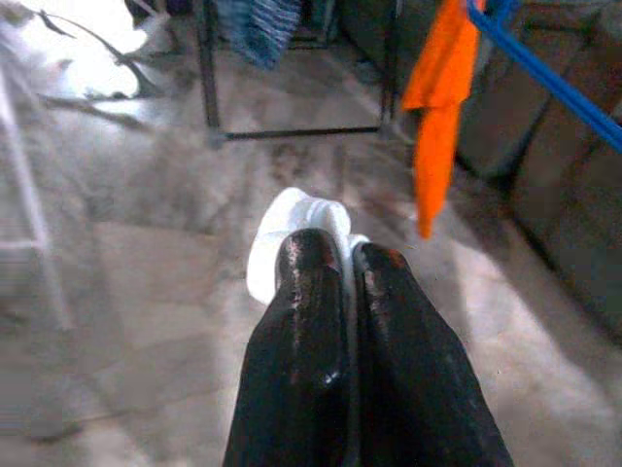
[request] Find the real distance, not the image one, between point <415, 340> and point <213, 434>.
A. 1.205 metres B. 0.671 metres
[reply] B. 0.671 metres
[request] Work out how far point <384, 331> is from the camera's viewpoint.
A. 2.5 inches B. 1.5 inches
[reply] A. 2.5 inches
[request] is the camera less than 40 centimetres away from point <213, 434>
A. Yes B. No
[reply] B. No
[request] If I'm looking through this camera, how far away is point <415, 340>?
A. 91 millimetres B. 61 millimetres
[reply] B. 61 millimetres
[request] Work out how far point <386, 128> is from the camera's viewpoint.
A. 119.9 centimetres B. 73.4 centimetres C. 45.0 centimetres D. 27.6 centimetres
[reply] A. 119.9 centimetres
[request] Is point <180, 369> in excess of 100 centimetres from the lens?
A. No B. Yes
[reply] A. No
